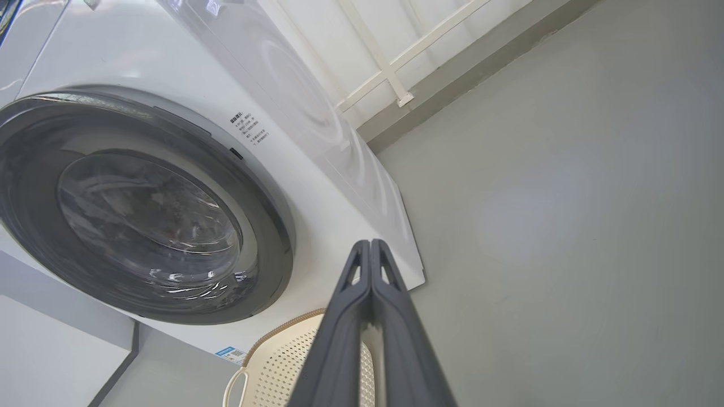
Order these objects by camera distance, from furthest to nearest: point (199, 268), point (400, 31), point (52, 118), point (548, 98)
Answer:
point (400, 31) → point (548, 98) → point (199, 268) → point (52, 118)

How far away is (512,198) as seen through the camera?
0.614m

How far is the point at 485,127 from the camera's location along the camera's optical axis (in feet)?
2.848

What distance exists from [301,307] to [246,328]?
15.2 centimetres

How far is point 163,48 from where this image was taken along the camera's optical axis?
308 mm

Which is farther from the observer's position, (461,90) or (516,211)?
(461,90)

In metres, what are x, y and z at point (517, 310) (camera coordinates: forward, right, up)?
(0.451, 0.258, -0.180)

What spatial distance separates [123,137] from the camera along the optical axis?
13.21 inches

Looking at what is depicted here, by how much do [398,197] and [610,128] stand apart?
489 mm

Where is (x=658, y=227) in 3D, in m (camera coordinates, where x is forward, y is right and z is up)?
(0.398, 0.449, -0.039)

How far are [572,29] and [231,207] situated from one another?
48.78 inches

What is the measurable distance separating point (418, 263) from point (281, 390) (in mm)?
408

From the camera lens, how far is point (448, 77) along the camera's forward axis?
1.110 meters

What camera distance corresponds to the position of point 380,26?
1.001 metres

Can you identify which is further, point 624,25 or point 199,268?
point 624,25

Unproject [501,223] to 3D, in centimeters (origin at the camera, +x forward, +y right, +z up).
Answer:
(58.9, 30.1, -4.6)

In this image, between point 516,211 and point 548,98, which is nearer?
point 516,211

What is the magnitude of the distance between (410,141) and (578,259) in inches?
30.47

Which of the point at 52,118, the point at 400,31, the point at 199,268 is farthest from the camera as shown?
the point at 400,31

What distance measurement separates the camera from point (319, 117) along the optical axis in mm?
522

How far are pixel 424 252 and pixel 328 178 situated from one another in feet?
1.162

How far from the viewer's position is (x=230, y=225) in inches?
18.57

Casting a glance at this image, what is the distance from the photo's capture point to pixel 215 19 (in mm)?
362
